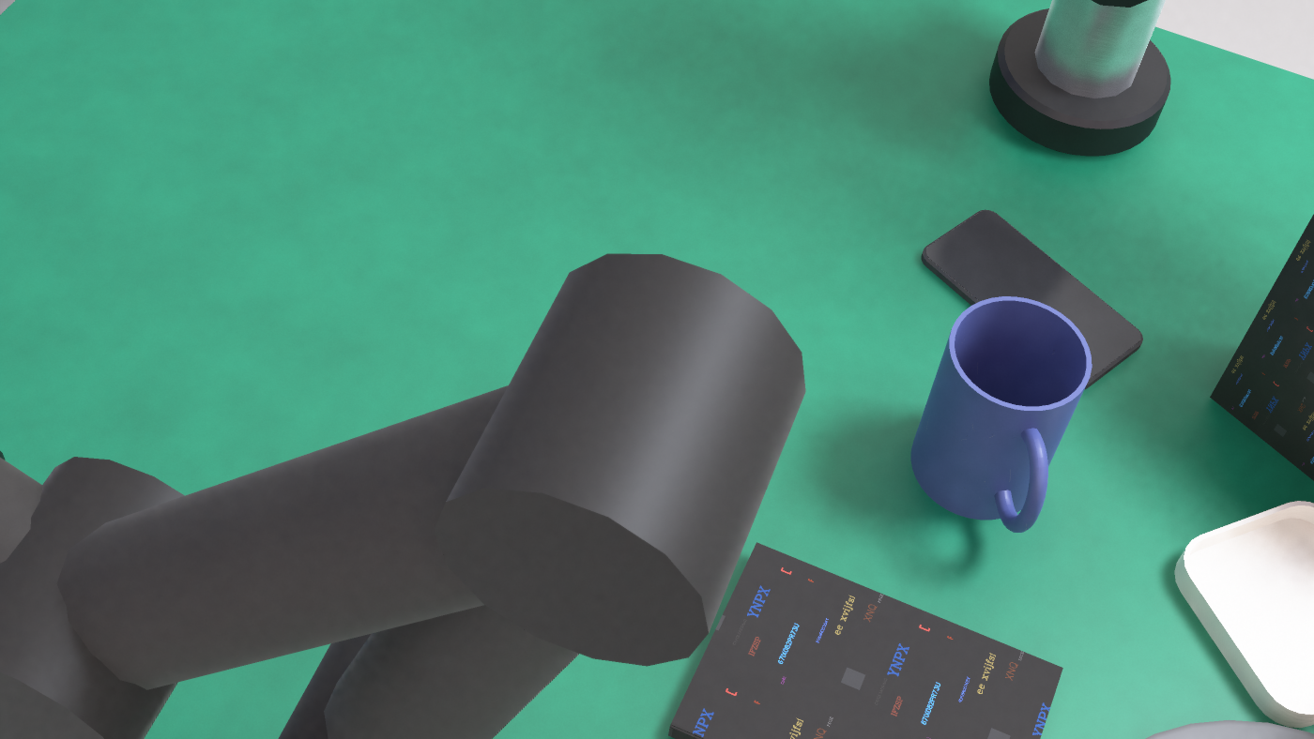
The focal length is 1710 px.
- Tell me the distance from the viewpoint to the mug at [989, 434]. Answer in a sentence.
- That's 95.6 centimeters.
- Of the book at [853, 667] and the phone at [1029, 272], which has the smaller depth? Answer in a sentence.
- It looks like the book is nearer.
- How far from the camera would you say the surface at [1270, 42] is? Tell me briefly.
- About 220.6 centimeters.
- Answer this for the image: the surface at [1193, 289] closer to the camera than the surface at [403, 550]?
- no
- What's the depth of the surface at [493, 387] in this frame? Answer in a sentence.
- It's roughly 105.6 centimeters from the lens.
